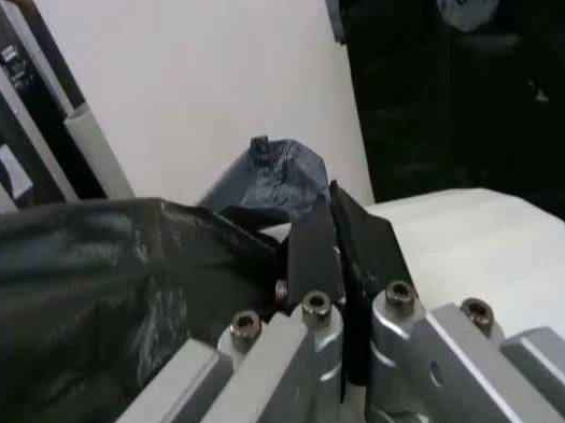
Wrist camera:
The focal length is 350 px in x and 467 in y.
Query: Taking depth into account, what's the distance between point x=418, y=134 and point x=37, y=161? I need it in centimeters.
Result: 107.3 cm.
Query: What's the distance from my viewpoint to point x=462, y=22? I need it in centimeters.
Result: 29.5 cm.
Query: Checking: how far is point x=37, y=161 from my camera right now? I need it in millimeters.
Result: 1031 mm.
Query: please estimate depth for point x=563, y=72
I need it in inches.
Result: 11.8 in.
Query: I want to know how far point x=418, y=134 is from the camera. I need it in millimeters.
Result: 416 mm.
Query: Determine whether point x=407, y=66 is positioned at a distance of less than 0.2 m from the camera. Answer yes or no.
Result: No.
